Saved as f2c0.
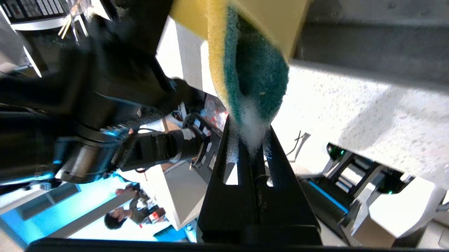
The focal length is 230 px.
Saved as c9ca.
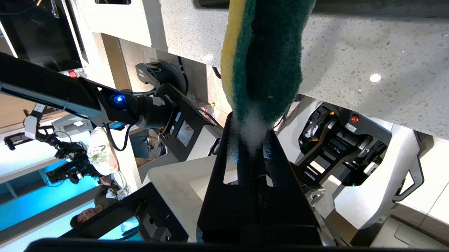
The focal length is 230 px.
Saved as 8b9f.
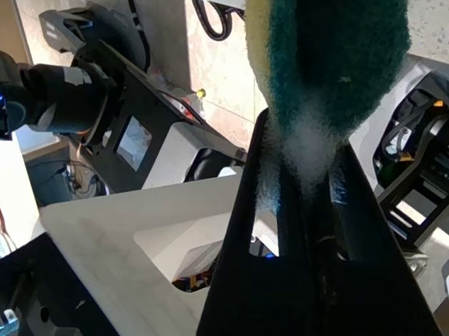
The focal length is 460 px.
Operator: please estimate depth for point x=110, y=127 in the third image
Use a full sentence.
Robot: Point x=110, y=127 in the third image is at a depth of 24.1 in.
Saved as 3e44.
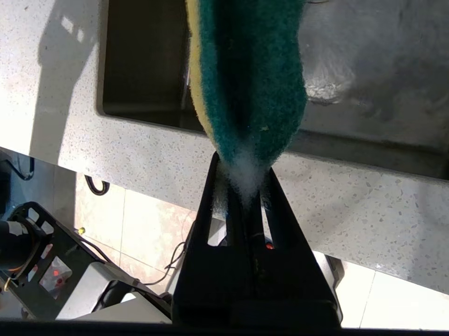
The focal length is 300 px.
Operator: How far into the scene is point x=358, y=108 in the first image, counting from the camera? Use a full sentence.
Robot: The depth of point x=358, y=108 in the first image is 10.2 in.
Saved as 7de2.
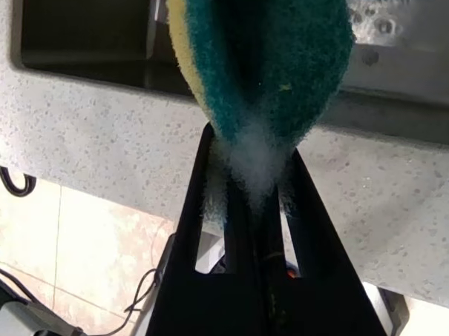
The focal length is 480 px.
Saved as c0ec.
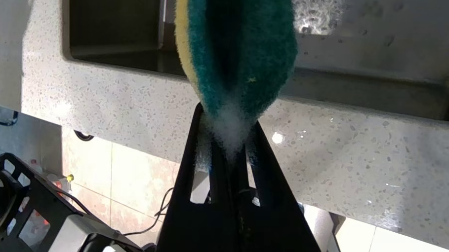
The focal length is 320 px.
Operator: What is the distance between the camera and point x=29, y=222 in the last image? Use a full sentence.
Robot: The estimated depth of point x=29, y=222 in the last image from the camera is 20.6 in.
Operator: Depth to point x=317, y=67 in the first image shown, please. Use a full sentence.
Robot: From the lens, point x=317, y=67 in the first image shown is about 11.1 in away.
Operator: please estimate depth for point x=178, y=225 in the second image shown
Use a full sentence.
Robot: The depth of point x=178, y=225 in the second image shown is 10.3 in.
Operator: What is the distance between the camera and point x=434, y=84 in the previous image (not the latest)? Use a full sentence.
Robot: The camera sees point x=434, y=84 in the previous image (not the latest) at a depth of 18.1 in.
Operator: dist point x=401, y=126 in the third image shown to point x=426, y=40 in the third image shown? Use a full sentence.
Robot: In the real scene, point x=401, y=126 in the third image shown and point x=426, y=40 in the third image shown are separated by 31.7 in, point to point.
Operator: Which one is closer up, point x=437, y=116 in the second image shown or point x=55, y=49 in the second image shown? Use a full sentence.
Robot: Between point x=437, y=116 in the second image shown and point x=55, y=49 in the second image shown, the one more in the foreground is point x=437, y=116 in the second image shown.
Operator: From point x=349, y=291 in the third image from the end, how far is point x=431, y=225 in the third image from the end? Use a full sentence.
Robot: The 3D distance between point x=349, y=291 in the third image from the end and point x=431, y=225 in the third image from the end comes to 38.9 in.
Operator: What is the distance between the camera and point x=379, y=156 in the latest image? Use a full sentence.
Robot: Point x=379, y=156 in the latest image lies at roughly 11.3 in from the camera.
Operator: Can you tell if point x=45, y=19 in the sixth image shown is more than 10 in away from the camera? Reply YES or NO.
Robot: YES
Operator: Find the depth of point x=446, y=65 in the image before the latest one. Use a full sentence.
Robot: From the lens, point x=446, y=65 in the image before the latest one is about 17.9 in away.
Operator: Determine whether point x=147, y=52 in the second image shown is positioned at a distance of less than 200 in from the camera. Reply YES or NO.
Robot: YES
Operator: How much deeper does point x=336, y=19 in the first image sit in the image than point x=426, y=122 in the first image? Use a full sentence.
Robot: Along the depth axis, point x=336, y=19 in the first image lies beyond point x=426, y=122 in the first image by 8.4 in.
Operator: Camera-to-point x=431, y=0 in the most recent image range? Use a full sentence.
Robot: The camera depth at point x=431, y=0 in the most recent image is 15.6 in.
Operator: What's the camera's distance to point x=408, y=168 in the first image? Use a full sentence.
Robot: The distance between the camera and point x=408, y=168 in the first image comes out to 9.7 in.
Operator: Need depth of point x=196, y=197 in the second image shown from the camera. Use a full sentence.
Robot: Along the camera's viewing axis, point x=196, y=197 in the second image shown is 12.2 in out.
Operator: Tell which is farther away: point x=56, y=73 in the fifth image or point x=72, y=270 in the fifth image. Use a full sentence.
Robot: For point x=56, y=73 in the fifth image versus point x=72, y=270 in the fifth image, the deeper object is point x=72, y=270 in the fifth image.
